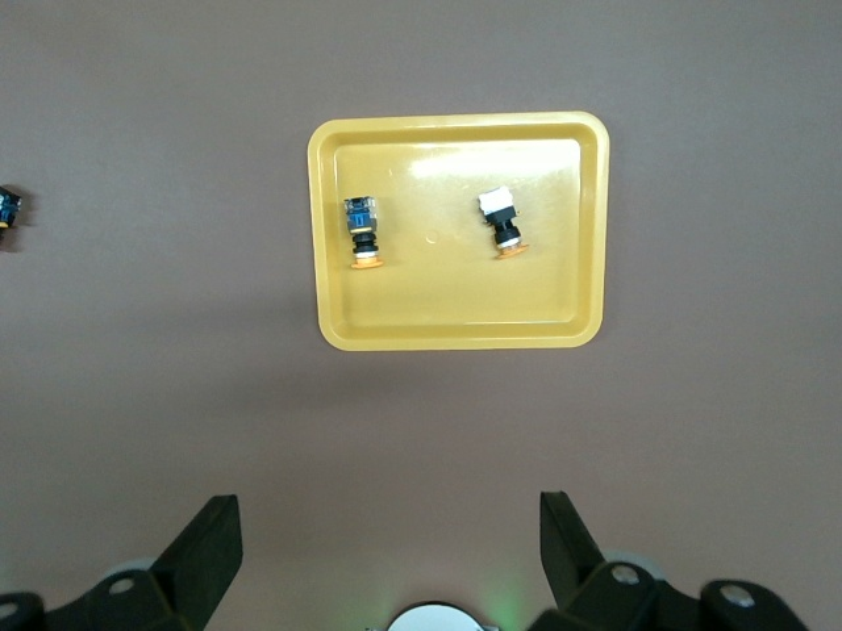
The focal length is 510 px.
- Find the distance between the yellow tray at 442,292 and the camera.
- 62.0 cm
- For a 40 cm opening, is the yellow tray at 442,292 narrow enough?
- yes
